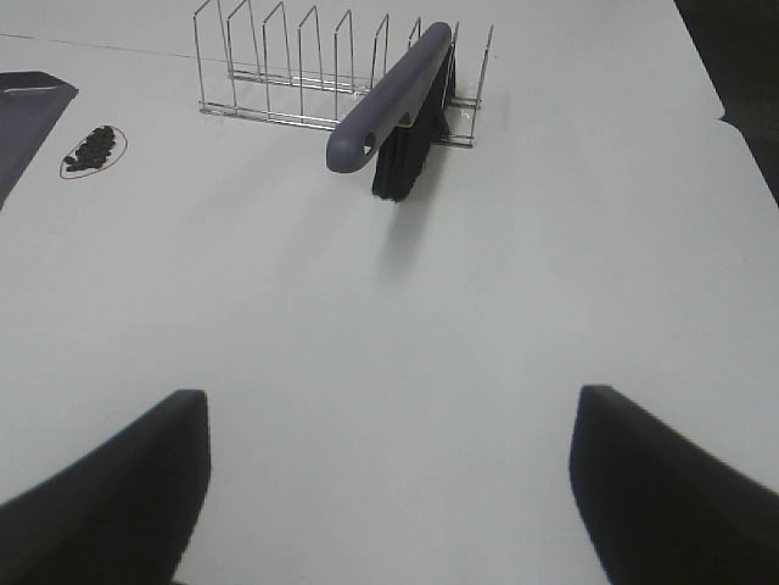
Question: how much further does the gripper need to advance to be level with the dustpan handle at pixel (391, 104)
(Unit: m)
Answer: Approx. 0.365 m.

